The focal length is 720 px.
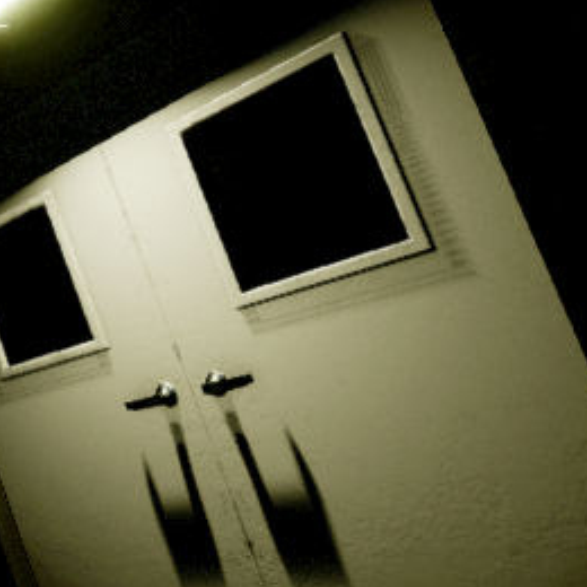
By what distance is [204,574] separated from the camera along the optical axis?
11.0 ft

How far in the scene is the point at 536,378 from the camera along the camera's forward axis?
2.49 metres

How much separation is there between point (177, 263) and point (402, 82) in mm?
1165

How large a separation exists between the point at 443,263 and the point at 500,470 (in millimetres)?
696

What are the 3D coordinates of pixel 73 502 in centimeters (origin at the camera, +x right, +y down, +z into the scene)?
(-112, 104, 364)

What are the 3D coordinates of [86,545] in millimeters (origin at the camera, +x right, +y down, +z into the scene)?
(-1051, 1242, 3670)

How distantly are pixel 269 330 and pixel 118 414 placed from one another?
3.14 feet

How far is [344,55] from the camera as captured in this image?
2426 mm

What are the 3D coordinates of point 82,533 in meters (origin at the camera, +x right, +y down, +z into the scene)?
(-1.07, 1.19, 3.67)

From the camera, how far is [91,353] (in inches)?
130

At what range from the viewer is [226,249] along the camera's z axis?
2853mm

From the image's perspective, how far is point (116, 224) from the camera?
307cm

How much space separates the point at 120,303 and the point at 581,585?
1914 millimetres

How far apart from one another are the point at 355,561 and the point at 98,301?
1.47 meters

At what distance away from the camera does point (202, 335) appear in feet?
9.90

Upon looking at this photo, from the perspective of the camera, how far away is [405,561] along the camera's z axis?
287 cm

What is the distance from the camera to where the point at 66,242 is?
3204 mm
